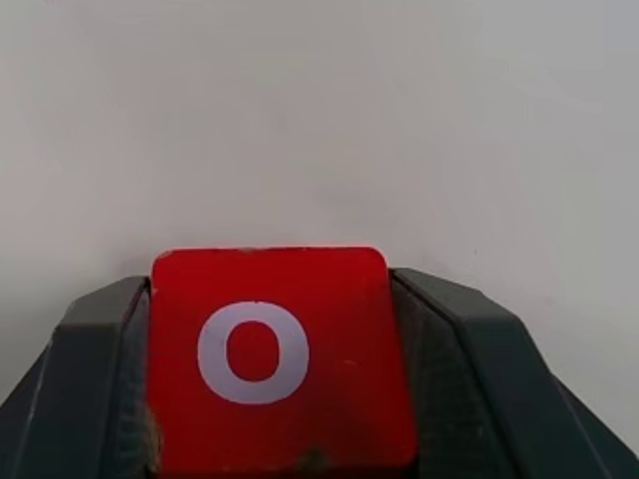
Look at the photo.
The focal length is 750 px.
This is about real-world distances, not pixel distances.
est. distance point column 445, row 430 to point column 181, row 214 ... 2.3 inches
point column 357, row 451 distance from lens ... 3.3 inches
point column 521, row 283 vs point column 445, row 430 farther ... point column 521, row 283
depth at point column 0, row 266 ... 4.2 inches
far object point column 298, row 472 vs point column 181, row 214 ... point column 181, row 214
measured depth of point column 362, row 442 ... 3.4 inches
